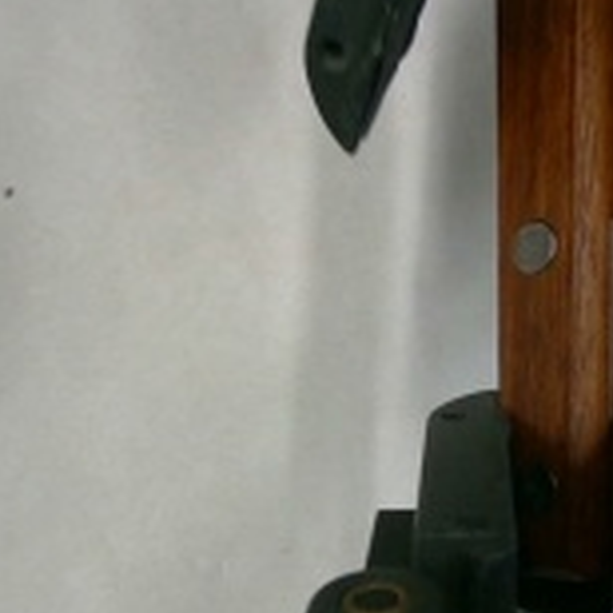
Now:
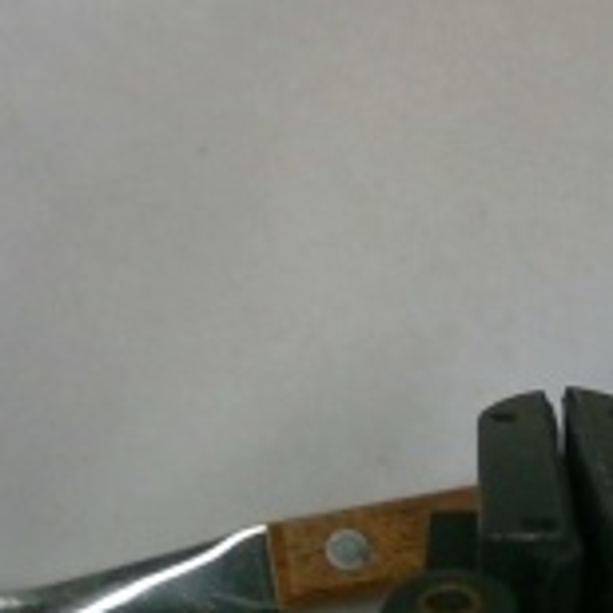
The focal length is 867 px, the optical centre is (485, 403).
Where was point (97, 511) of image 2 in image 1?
out of view
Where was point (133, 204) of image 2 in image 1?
out of view
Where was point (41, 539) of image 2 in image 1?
out of view
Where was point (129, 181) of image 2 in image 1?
out of view
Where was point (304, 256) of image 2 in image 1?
out of view
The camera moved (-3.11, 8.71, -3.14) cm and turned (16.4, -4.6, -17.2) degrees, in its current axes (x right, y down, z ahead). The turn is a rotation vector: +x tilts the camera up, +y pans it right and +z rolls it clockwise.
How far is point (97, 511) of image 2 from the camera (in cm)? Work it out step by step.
Same point in image 1: out of view, so can't triangulate
Estimated depth ≈ 13.2 cm
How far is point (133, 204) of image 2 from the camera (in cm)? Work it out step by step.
Same point in image 1: out of view, so can't triangulate
Estimated depth ≈ 15.0 cm
